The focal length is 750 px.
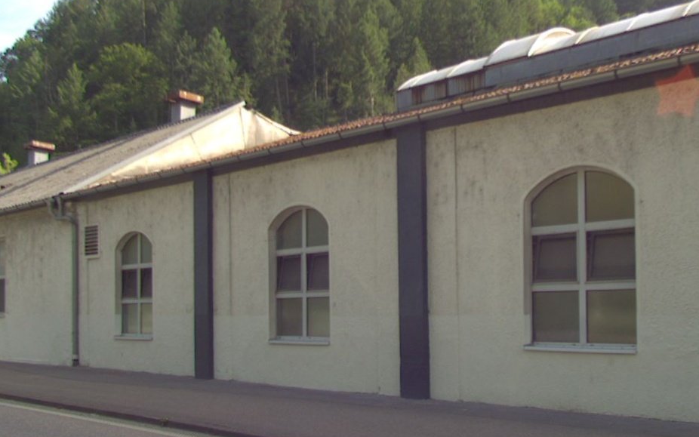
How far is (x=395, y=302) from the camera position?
35.6ft

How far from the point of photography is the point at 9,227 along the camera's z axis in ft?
64.1

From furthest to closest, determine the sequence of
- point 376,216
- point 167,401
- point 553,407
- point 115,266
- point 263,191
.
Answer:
point 115,266 > point 263,191 > point 376,216 > point 167,401 > point 553,407

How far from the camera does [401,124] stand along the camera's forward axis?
10889 millimetres

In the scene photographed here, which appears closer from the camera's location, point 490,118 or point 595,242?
point 595,242

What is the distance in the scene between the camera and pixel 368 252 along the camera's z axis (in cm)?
1132

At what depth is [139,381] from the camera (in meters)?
13.3

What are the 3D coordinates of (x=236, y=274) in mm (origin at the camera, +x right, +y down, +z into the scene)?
(-1998, 968, 13387)

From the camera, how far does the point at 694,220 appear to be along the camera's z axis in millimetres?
8182

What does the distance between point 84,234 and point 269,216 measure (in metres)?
6.29

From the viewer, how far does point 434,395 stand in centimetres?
1032

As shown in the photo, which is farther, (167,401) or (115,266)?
(115,266)

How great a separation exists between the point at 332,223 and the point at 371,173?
1.03m

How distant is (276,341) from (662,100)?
23.0 ft

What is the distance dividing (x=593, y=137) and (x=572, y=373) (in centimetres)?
277

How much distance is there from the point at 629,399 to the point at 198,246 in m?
8.30

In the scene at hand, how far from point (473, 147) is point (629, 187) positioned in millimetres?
2200

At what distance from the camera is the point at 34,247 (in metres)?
18.6

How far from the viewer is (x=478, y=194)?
10.1 metres

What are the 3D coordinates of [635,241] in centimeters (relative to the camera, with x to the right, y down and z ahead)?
(335, 26, 877)

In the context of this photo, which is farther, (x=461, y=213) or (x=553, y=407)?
(x=461, y=213)

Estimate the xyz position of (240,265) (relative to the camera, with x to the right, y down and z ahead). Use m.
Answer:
(-1.92, 0.81, 13.34)

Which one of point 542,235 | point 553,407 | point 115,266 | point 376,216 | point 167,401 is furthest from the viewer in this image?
point 115,266
